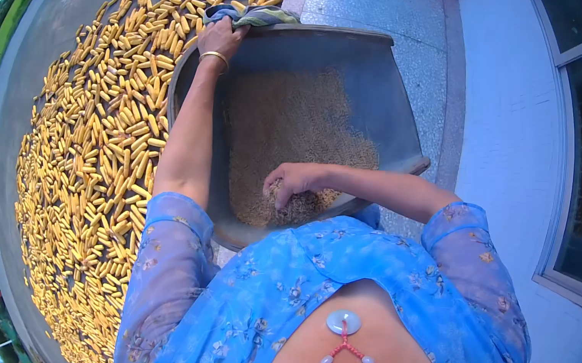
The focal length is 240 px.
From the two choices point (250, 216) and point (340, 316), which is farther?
point (250, 216)

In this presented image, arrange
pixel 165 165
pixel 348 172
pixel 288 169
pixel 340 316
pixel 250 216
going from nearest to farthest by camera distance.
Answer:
pixel 340 316 < pixel 165 165 < pixel 348 172 < pixel 288 169 < pixel 250 216

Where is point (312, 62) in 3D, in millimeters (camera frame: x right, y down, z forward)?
(54, -293, 529)

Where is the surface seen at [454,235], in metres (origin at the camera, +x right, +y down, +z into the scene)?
(0.199, 0.068, 0.232)

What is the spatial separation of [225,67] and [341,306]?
1.289 ft

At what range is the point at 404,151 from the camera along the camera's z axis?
0.478 metres

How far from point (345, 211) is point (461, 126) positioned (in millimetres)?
1510

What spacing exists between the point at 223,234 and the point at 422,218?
36.7 centimetres

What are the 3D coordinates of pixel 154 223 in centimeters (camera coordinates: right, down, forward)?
(-14.6, 4.6, 22.0)

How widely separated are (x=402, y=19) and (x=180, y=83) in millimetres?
1764

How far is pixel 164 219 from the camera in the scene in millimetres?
223

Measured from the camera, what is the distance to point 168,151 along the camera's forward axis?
283 millimetres

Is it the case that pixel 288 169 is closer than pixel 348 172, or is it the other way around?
pixel 348 172

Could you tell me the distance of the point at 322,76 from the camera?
532 millimetres

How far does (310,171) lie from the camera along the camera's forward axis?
404mm

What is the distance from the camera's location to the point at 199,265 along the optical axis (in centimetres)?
22.3

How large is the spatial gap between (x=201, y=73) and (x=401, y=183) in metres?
0.372

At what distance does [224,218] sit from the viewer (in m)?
0.499

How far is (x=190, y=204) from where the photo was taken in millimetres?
258

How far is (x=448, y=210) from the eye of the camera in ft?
0.865

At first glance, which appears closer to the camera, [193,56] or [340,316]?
[340,316]

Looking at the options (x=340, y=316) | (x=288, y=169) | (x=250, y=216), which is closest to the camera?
(x=340, y=316)

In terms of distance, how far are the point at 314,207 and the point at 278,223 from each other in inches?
3.59
